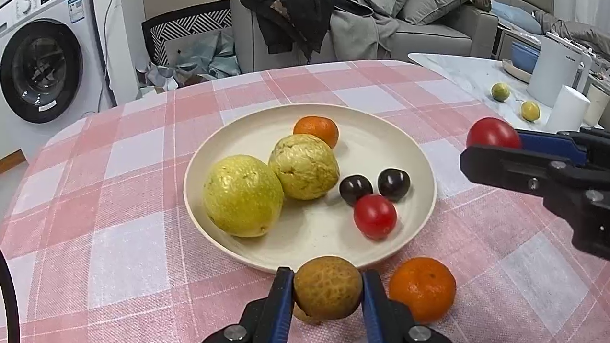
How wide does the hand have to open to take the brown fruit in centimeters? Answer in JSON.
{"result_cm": 2.7}
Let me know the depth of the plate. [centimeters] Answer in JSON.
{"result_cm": 24.7}
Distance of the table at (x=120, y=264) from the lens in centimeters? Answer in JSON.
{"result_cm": 17.6}
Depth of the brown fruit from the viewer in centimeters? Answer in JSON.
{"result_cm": 10.8}
